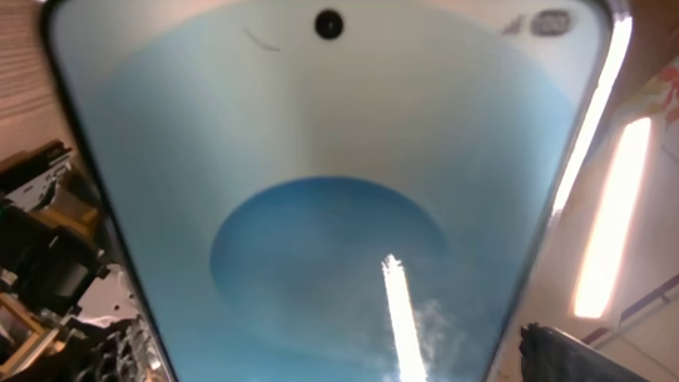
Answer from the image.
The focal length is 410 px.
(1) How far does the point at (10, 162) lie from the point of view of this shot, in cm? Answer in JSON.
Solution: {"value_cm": 47.1}
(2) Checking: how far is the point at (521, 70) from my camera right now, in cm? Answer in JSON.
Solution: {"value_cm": 6.9}
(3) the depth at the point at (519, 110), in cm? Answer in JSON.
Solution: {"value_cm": 7.2}
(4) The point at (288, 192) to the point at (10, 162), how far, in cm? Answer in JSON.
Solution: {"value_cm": 54.0}
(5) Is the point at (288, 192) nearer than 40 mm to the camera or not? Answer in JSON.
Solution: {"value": false}
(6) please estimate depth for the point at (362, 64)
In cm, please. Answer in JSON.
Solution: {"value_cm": 6.9}
